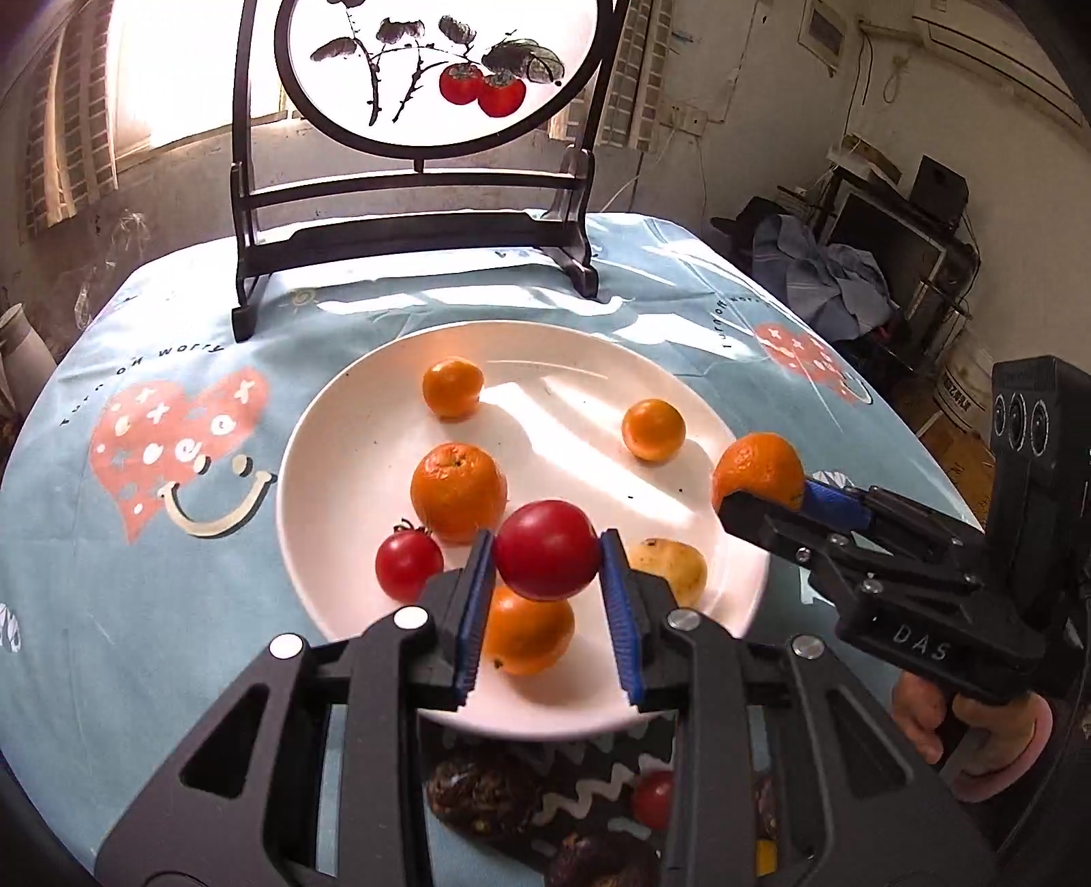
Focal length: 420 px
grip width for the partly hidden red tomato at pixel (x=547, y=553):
3 centimeters.
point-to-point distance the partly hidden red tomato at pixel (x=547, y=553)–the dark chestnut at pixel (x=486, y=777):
10 centimeters.
